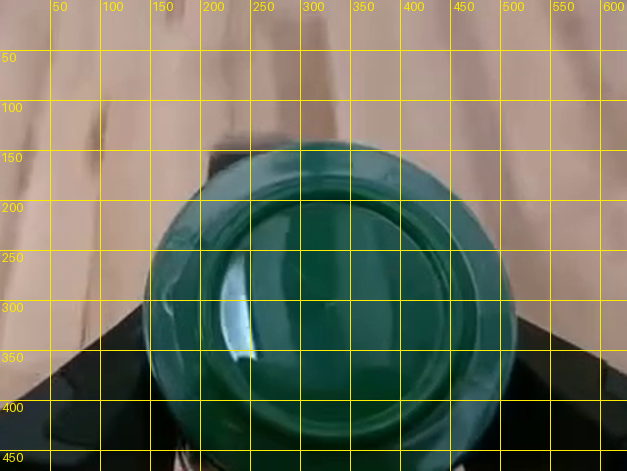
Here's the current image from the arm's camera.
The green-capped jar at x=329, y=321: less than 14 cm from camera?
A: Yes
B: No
A
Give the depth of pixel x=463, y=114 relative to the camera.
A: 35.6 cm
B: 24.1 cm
A
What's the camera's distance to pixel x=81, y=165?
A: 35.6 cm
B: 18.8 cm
A
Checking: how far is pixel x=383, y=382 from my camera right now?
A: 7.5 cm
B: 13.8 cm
A
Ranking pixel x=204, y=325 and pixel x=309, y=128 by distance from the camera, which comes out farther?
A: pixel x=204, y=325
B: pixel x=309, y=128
B
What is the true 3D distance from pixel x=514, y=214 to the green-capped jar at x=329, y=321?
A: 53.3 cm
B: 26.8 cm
B
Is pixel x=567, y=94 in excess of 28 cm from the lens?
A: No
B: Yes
B
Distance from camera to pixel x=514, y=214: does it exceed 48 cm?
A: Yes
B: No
B
